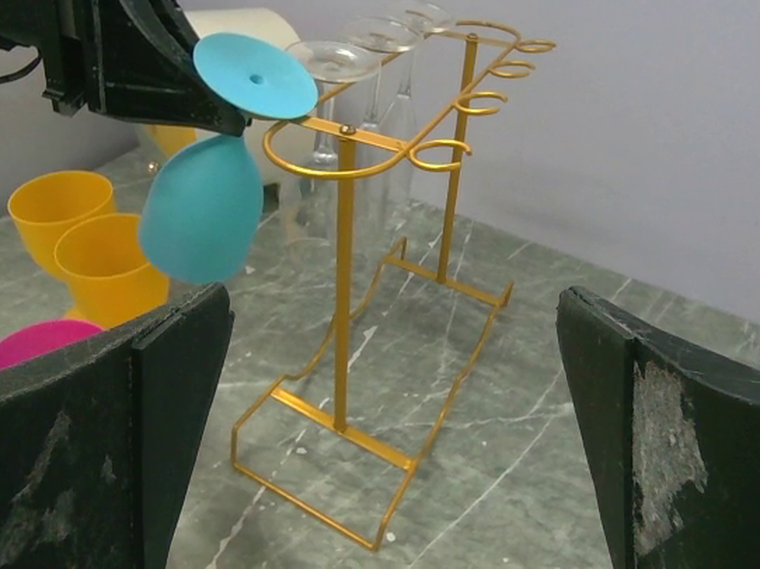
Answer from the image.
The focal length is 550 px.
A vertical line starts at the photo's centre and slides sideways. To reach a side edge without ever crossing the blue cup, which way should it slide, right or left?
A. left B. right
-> B
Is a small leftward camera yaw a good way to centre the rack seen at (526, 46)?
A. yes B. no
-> B
